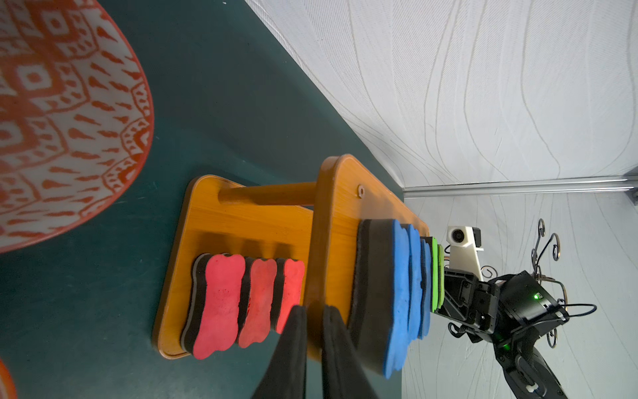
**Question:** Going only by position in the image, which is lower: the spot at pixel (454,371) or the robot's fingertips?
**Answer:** The spot at pixel (454,371) is lower in the image.

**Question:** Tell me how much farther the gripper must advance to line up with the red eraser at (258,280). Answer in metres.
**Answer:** Around 0.090 m to go.

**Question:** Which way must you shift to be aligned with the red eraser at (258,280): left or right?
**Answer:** Confirmed: left.

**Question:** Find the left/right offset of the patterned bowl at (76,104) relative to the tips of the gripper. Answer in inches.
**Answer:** Something like 5.1 in left.

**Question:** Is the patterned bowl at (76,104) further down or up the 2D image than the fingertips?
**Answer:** The patterned bowl at (76,104) is further up in the 2D image.

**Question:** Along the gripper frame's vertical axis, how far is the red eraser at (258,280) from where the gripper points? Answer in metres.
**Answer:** Move the gripper 0.074 m down.

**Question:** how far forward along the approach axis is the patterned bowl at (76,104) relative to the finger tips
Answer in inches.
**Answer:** Still 2.6 in.

